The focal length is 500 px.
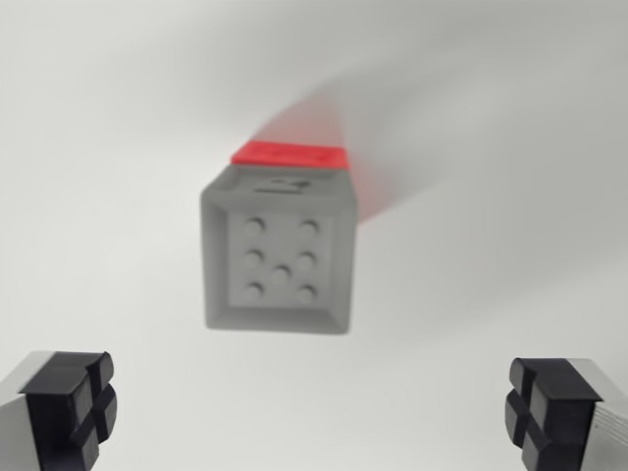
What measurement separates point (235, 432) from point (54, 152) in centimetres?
20.6

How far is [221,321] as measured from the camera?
19.0 cm

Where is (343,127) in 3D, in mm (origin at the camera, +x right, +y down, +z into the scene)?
(12, -60, 270)

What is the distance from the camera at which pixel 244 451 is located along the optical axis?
337 mm

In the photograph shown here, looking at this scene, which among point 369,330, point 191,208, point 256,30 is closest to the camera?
point 256,30

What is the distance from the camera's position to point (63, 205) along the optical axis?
0.285 meters

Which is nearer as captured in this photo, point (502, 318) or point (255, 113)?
point (255, 113)

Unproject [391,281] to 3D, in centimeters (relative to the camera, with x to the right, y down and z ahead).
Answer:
(4.1, 2.6, 29.8)

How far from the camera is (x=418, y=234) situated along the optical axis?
28.9 cm

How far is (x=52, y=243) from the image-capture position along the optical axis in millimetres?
292

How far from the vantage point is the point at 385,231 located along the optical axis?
28.8cm

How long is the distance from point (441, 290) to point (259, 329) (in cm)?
14.6

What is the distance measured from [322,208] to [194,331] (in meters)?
0.168

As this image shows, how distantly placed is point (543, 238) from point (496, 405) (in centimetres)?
11.4

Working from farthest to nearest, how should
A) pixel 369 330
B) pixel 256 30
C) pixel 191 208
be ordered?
pixel 369 330 → pixel 191 208 → pixel 256 30

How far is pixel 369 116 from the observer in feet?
0.880

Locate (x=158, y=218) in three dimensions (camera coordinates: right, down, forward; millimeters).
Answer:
(-95, -11, 287)

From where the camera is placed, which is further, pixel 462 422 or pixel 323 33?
pixel 462 422

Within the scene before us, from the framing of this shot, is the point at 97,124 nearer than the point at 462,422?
Yes

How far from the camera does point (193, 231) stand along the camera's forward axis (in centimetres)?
28.9

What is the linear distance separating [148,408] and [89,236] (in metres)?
0.120

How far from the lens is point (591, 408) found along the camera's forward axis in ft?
0.294

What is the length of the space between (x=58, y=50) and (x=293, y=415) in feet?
0.833
